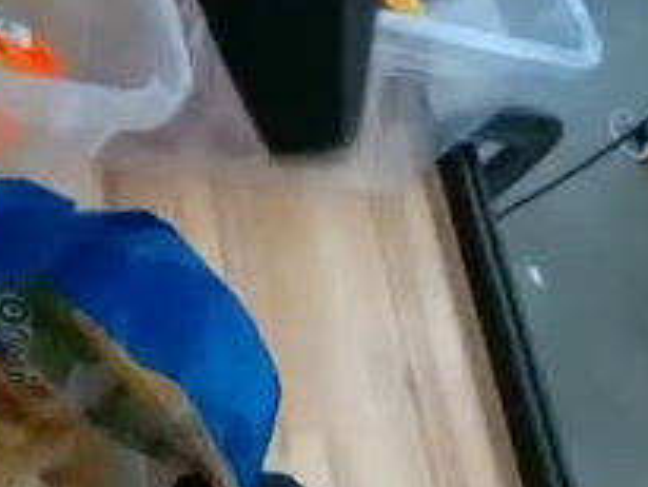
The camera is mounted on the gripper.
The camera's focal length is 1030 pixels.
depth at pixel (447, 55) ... 530 millimetres
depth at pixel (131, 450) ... 112 millimetres
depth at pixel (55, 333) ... 109 millimetres
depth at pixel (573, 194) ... 2492 millimetres
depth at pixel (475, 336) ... 638 millimetres
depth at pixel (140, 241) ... 113 millimetres
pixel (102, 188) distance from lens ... 527 millimetres
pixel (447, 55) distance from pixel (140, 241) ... 433 millimetres
